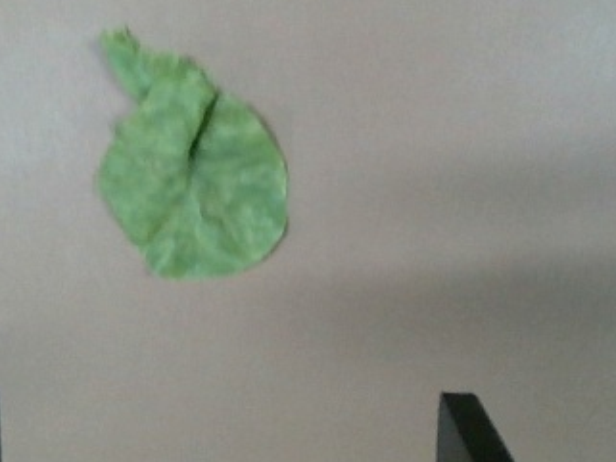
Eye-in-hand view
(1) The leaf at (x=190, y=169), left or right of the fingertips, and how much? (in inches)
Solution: Left: 1.3 inches.
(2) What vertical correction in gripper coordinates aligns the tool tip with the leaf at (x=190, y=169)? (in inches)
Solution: Up: 1.1 inches.
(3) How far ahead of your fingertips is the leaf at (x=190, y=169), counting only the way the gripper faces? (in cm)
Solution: Roughly 25.8 centimetres.
